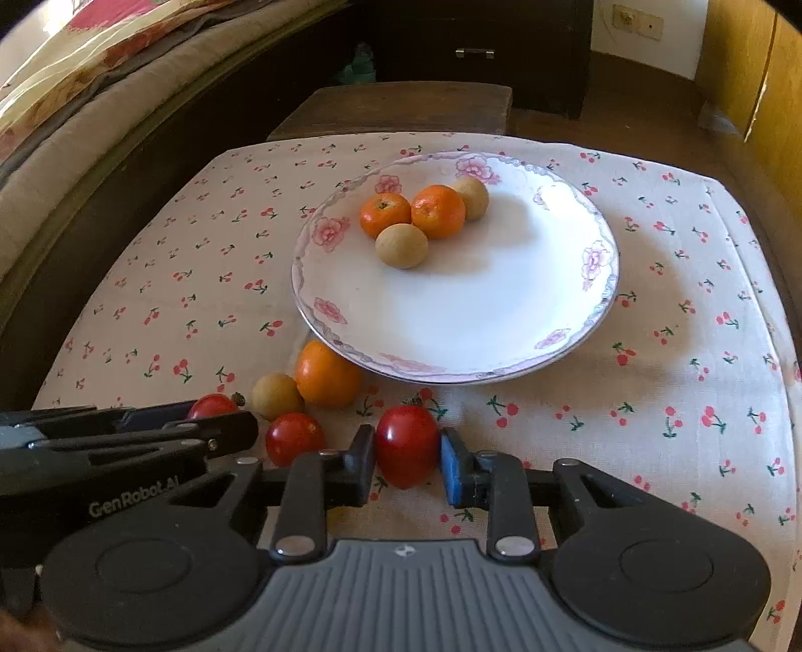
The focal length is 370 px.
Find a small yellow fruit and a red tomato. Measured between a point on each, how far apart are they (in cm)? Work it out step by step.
Small yellow fruit: pixel (274, 394), depth ≈ 17.3 cm
Red tomato: pixel (407, 433), depth ≈ 13.4 cm
Offset across the image ≈ 6.5 cm
Depth offset = 17.3 - 13.4 = 3.9 cm
Total distance = √(offset across the image² + depth offset²) = √(6.5² + 3.9²) = 7.6 cm
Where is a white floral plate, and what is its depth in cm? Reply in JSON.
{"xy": [502, 297], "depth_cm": 20.4}
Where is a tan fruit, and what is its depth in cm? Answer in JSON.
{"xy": [471, 188], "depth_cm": 22.2}
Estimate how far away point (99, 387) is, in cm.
21.2
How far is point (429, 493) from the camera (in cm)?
16.1
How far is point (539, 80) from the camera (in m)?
0.70
